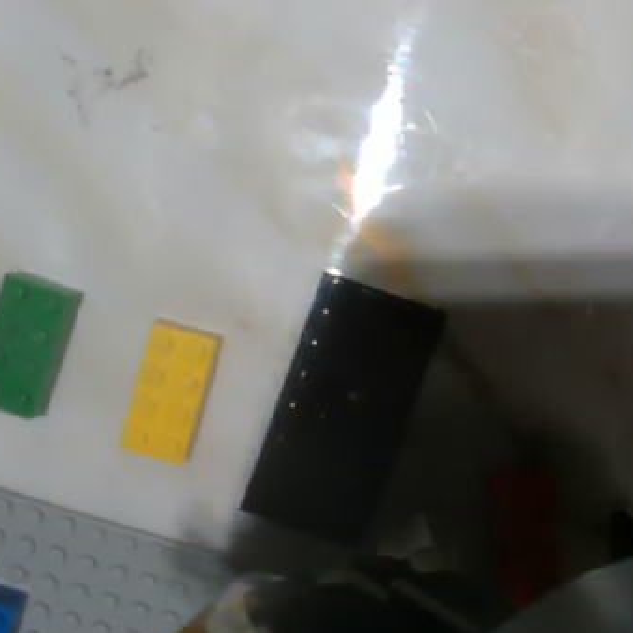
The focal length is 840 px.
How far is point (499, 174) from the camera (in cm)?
20.3
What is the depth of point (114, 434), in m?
0.210
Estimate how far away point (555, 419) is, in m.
0.211
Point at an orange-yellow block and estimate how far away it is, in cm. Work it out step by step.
Position in the image: (182, 346)
Edge pixels: (153, 457), (188, 327)
Size in the image = √((188 - 153)² + (457 - 327)²) = 135 px
Actual size ≈ 3.2 cm
Depth = focal length · actual size / size in the image = 840 · 3.2 / 135 = 19.9 cm
